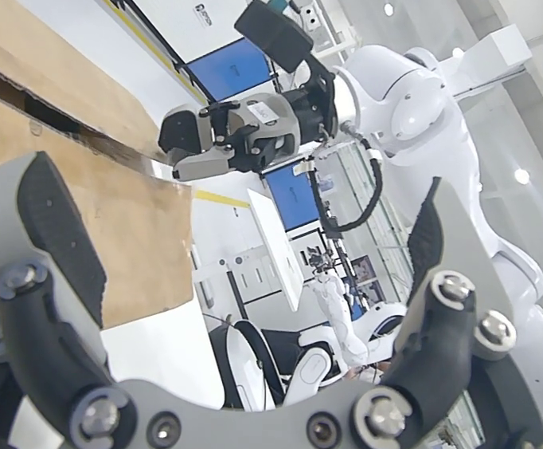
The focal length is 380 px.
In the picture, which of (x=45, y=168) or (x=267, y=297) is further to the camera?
(x=267, y=297)

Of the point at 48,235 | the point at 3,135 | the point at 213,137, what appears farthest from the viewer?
the point at 213,137

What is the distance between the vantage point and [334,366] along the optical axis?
2079 mm

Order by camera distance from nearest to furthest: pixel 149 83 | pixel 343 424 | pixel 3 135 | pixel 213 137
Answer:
pixel 343 424 < pixel 3 135 < pixel 213 137 < pixel 149 83

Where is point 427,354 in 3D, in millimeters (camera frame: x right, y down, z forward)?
(29, 24, 76)

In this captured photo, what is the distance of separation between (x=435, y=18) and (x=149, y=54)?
15.040ft

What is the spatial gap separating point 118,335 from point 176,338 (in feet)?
0.588

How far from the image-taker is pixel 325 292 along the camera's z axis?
2059mm

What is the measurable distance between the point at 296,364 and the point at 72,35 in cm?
227.1

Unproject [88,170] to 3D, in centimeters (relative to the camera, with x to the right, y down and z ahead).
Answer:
(-11.8, -3.4, 23.7)

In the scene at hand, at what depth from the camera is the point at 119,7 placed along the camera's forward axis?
112.78 inches

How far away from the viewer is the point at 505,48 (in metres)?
4.816

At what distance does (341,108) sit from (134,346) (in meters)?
0.440

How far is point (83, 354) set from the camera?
2.99 inches

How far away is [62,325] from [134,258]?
0.706 feet

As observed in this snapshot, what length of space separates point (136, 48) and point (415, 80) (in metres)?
3.253

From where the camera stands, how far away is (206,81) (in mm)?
4634

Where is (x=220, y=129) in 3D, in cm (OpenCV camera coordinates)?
(-4.8, -9.2, 36.1)

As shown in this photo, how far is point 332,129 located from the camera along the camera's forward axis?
0.362 meters

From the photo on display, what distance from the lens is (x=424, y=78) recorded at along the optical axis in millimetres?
361

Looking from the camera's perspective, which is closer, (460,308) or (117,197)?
(460,308)

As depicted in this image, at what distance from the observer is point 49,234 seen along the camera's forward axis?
0.295 feet
